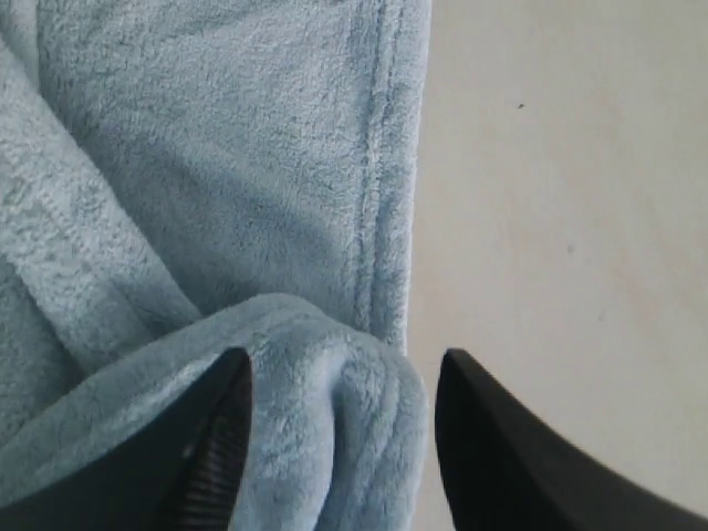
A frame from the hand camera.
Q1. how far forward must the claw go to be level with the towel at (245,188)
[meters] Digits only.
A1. 0.121

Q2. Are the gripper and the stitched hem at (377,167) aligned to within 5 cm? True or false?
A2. true

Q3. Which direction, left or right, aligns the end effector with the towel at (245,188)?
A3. left

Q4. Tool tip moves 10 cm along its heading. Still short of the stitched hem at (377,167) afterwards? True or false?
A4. true

